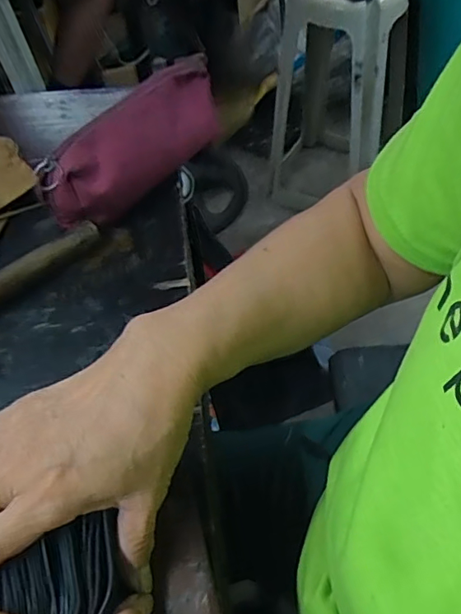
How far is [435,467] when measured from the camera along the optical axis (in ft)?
0.662

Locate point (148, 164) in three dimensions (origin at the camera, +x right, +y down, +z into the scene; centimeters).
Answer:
(-7.3, -12.6, 54.2)

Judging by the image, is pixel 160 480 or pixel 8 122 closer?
pixel 160 480

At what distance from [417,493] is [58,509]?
0.171 m

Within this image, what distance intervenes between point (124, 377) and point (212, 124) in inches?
15.85

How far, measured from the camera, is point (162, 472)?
26.4 cm

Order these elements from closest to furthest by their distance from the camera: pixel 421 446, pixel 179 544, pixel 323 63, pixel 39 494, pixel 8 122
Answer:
pixel 421 446 → pixel 39 494 → pixel 179 544 → pixel 8 122 → pixel 323 63

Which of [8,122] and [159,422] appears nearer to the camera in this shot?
[159,422]

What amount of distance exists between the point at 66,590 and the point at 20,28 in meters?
1.870

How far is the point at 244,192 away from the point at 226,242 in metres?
0.223

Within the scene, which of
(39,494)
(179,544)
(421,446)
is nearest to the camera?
(421,446)

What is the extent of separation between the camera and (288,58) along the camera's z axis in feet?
4.591

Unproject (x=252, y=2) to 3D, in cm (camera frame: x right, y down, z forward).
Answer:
(8.9, -87.6, 175.3)

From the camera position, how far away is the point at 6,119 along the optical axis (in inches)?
26.25

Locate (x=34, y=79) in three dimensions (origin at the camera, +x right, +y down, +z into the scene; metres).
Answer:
(-0.624, -0.703, 1.974)

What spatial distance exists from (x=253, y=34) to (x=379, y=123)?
0.625 meters

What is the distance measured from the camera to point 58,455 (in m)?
0.248

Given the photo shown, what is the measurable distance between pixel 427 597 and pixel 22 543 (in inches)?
7.68

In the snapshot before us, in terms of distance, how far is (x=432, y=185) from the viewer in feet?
0.904

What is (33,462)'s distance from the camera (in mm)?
250

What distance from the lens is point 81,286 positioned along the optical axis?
1.561 feet

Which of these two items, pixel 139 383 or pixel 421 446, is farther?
pixel 139 383

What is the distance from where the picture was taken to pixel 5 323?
1.480ft
